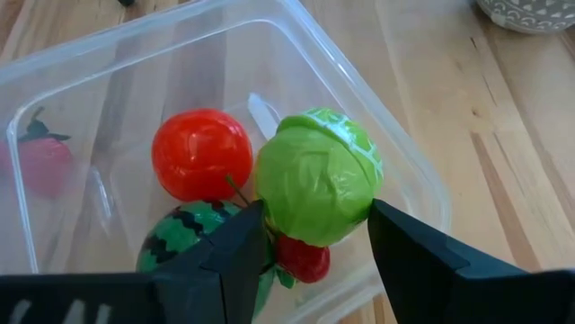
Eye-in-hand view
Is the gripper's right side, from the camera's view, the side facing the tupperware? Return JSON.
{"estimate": "no"}
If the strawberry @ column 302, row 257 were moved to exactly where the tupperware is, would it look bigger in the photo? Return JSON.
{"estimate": "no"}
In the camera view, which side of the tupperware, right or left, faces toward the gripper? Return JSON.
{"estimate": "right"}
